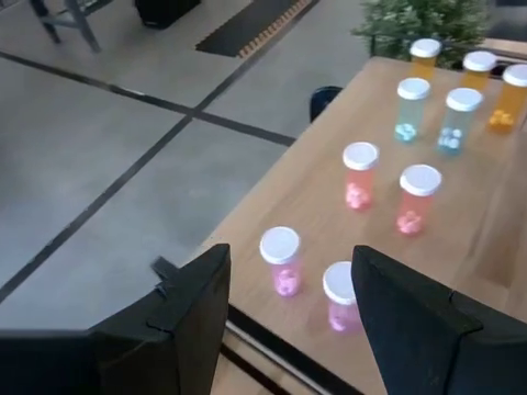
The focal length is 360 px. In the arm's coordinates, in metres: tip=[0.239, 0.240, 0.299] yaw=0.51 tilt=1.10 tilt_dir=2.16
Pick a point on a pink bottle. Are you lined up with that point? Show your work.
Pink bottle: pixel (421, 179)
Going straight down, the gripper lands at: (322, 386)
Error right in the image ≈ 0.087 m
Error up in the image ≈ 0.128 m
Image right, in the arm's axes = (cos(yaw), sin(yaw)) = (cos(0.51), sin(0.51)) = (0.873, 0.488)
Image up, in the arm's axes = (-sin(yaw), cos(yaw)) = (-0.488, 0.873)
Move = error right × image right + error up × image up = 0.087 × (0.873, 0.488) + 0.128 × (-0.488, 0.873) = (0.013, 0.154) m
Target = tip + move = (0.239, 0.240) + (0.013, 0.154) = (0.252, 0.394) m
Distance to move = √(0.013² + 0.154²) = 0.155 m
Lined up (within 0.02 m)? 0.155 ≥ 0.02, so no
